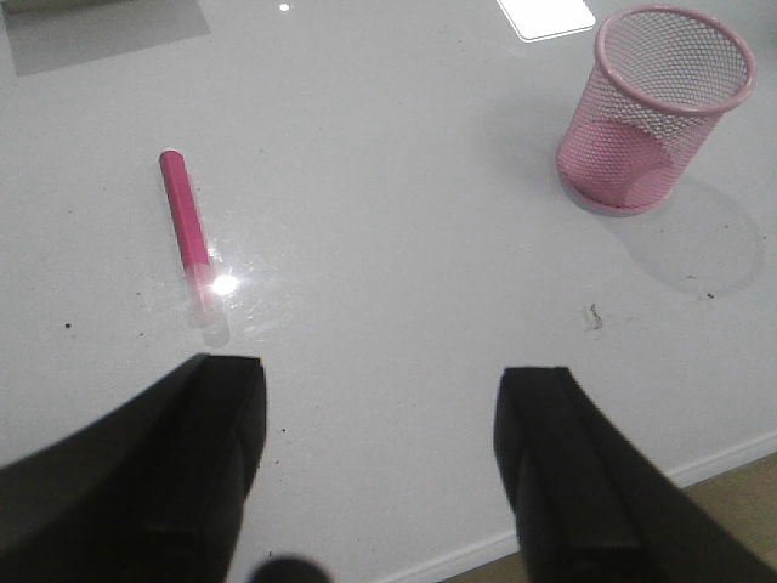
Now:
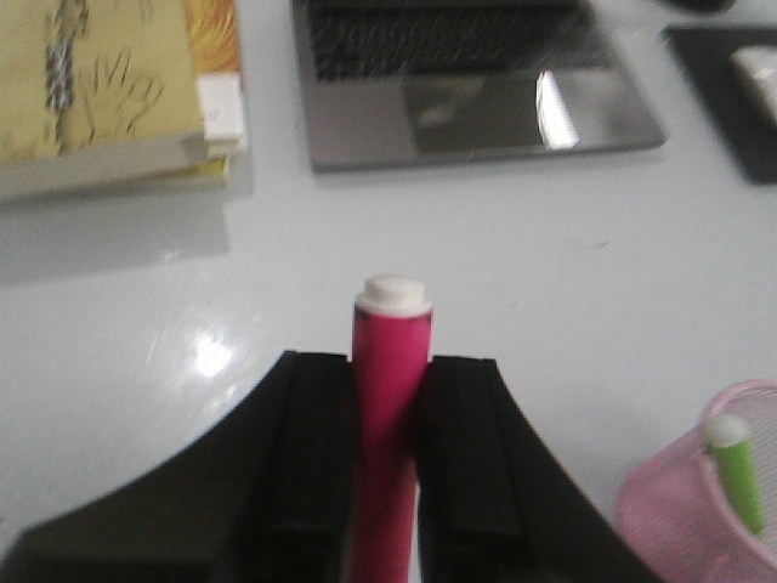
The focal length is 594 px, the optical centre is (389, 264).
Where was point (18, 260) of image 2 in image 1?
[40, 54]
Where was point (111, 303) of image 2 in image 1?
[124, 74]
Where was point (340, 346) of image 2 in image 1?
[320, 84]
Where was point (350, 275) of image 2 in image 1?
[321, 33]
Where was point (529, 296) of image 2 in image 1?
[477, 31]
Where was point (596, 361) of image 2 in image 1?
[536, 69]
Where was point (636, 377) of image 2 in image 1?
[570, 75]
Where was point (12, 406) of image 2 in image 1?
[62, 148]
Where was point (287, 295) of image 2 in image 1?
[269, 54]
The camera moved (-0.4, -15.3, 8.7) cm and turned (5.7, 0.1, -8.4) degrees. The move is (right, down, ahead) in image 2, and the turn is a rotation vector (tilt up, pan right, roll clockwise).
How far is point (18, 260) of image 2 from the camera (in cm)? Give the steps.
In image 1: (40, 54)
Lens distortion: small
With the camera's turn undone = (40, 54) rotated by (-5.7, -0.1, 8.4) degrees = (79, 71)
Disparity in y = 71 - 260 = -189 px
Pixels from centre = 71 - 264 = -193 px
Depth = (focal length · move down - pixels from centre · move ahead) / disparity = (594 · (-15.3) - (-193) · 8.7) / (-189) = (-9088.2 - (-1679.1)) / (-189) = -7409.1 / (-189) = 39.2 cm
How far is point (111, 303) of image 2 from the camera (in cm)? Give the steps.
In image 1: (124, 74)
Lens distortion: small
With the camera's turn undone = (124, 74) rotated by (-5.7, -0.1, 8.4) degrees = (156, 102)
Disparity in y = 102 - 303 = -201 px
Pixels from centre = 102 - 264 = -162 px
Depth = (focal length · move down - pixels from centre · move ahead) / disparity = (594 · (-15.3) - (-162) · 8.7) / (-201) = (-9088.2 - (-1409.4)) / (-201) = -7678.8 / (-201) = 38.2 cm
